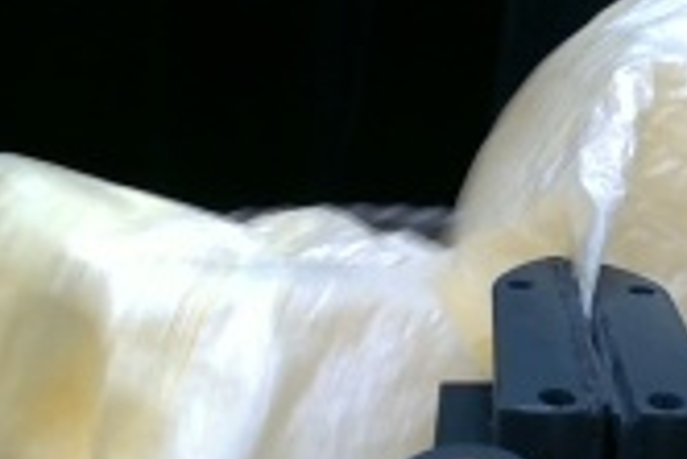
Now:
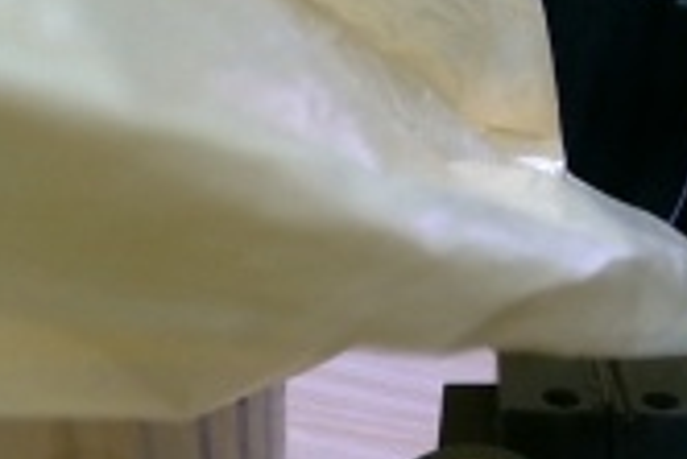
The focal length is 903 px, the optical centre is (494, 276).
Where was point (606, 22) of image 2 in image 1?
out of view
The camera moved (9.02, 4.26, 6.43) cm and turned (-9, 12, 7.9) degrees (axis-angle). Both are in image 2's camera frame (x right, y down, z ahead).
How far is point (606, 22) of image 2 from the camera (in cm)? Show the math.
Match in image 1: out of view, so can't triangulate
Depth by eye: about 199.5 cm
